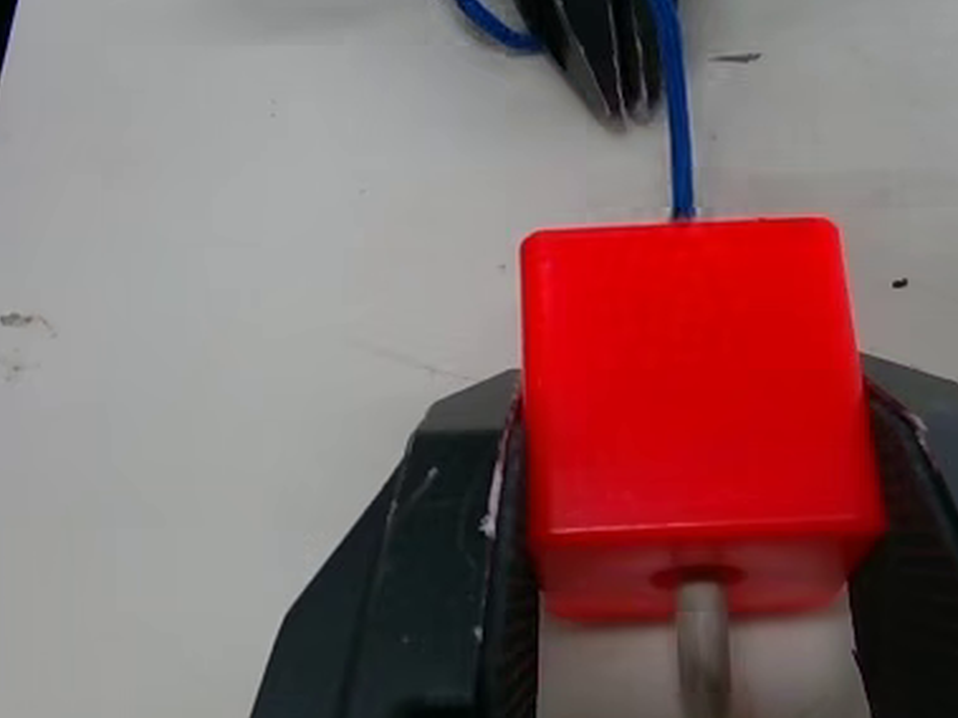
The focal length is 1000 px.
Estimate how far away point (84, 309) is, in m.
0.12
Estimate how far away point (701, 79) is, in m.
0.12
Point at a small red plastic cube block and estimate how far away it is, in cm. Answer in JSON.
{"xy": [696, 405], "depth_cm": 8.0}
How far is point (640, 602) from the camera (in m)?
0.09
